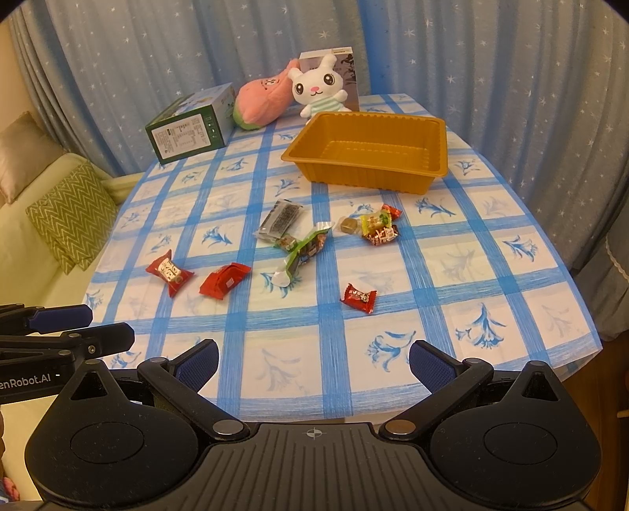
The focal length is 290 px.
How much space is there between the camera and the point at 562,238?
0.993 m

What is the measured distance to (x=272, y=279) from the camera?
39.2 cm

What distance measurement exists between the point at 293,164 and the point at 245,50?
0.585 m

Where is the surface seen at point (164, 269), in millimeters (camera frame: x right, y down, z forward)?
(-216, -3, 394)

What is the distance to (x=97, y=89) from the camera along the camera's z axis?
89.4 centimetres

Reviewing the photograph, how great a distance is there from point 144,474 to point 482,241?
0.441 m

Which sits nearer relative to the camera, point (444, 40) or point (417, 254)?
point (417, 254)

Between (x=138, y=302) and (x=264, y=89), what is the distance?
2.009 feet

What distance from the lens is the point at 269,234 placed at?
42.6 centimetres

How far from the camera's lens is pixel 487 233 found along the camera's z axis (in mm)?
381

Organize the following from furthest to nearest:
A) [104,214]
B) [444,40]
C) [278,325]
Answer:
[104,214] → [444,40] → [278,325]

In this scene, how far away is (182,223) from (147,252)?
87mm

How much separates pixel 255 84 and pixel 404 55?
0.479 m

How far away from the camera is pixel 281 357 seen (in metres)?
0.318

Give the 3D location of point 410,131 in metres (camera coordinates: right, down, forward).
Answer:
(0.198, -0.285, 0.529)

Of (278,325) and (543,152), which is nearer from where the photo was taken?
(278,325)

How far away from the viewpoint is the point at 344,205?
18.44 inches

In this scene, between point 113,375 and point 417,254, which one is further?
point 417,254

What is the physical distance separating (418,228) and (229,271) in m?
0.275

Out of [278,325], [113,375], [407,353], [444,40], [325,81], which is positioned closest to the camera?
[113,375]

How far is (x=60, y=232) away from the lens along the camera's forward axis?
2.991 ft

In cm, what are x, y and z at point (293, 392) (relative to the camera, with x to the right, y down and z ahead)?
(-2.0, 12.6, 29.0)

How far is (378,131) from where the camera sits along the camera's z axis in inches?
21.81
